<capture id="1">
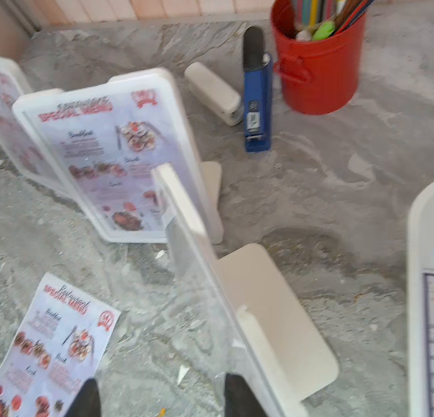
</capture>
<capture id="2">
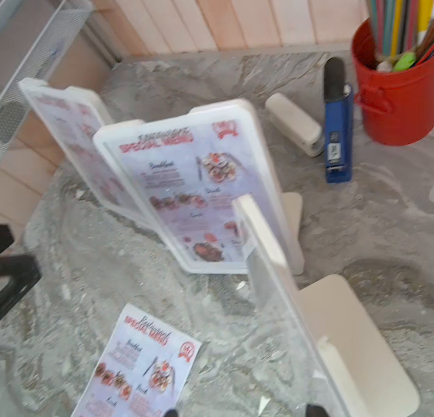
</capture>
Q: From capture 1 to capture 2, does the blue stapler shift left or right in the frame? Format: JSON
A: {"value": "right"}
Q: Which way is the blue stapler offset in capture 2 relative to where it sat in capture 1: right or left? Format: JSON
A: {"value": "right"}
